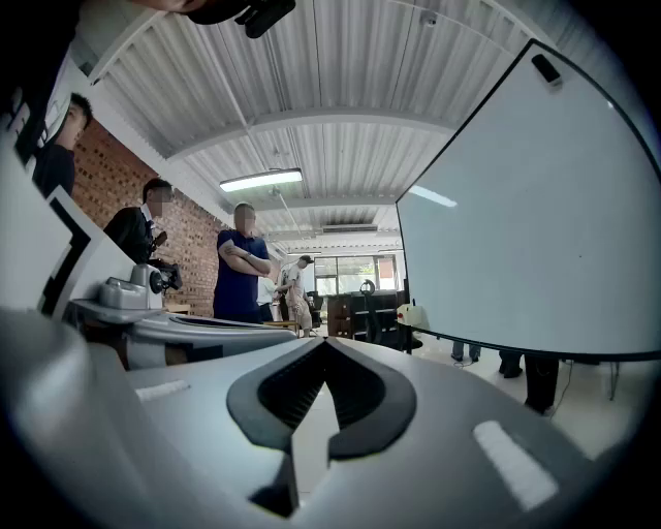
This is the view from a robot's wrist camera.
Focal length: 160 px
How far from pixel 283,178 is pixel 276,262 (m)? 3.36
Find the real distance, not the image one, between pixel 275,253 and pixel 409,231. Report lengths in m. 4.40
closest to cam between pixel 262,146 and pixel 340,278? pixel 262,146
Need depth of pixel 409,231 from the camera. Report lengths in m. 0.95
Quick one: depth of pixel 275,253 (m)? 4.73
